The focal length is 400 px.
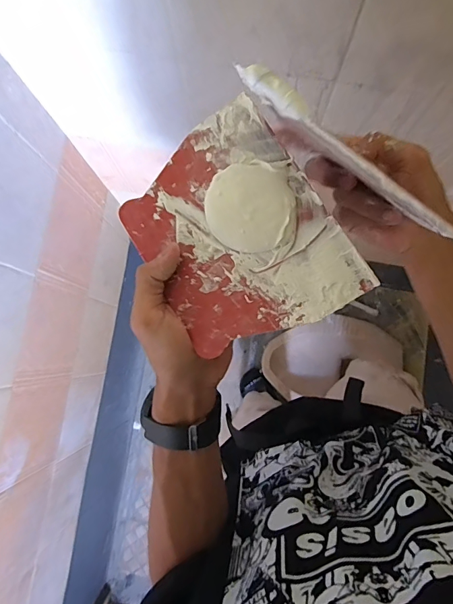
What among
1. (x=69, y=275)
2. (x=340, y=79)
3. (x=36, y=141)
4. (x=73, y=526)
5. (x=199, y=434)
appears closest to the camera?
(x=199, y=434)

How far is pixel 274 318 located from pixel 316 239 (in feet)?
0.207

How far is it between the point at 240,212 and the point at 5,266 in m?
0.510

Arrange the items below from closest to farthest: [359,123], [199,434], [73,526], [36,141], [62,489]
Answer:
[199,434]
[359,123]
[36,141]
[62,489]
[73,526]

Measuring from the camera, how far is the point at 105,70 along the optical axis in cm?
58.7

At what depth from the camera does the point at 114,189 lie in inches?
39.98

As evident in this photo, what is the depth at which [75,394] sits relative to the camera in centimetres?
101.9

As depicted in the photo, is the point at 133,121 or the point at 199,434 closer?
the point at 199,434

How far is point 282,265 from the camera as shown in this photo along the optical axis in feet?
0.945

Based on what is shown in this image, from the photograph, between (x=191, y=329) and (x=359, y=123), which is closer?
(x=191, y=329)

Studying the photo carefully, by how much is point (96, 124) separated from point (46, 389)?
553 millimetres

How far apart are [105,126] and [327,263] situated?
24.37 inches

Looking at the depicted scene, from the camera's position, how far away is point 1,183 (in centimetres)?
60.5

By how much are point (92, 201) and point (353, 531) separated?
859 millimetres

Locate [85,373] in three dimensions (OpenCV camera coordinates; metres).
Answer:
(-0.362, 0.182, 1.035)

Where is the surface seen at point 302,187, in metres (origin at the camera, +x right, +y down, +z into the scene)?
(0.055, -0.083, 0.291)

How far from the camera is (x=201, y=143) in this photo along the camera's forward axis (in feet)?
1.012

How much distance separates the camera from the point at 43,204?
72.9 cm

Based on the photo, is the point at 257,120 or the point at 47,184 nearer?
the point at 257,120

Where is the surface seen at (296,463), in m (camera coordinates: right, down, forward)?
(0.070, 0.163, 0.408)

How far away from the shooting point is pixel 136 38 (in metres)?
0.500

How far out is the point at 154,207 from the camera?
1.022 ft

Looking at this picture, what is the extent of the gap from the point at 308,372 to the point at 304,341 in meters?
0.128
